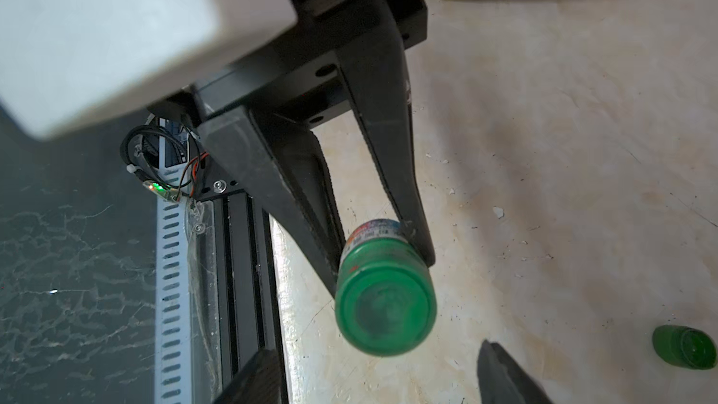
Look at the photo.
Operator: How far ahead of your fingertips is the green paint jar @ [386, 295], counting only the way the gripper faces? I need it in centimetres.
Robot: approx. 1.3 centimetres
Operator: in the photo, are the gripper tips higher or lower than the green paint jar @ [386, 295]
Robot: lower
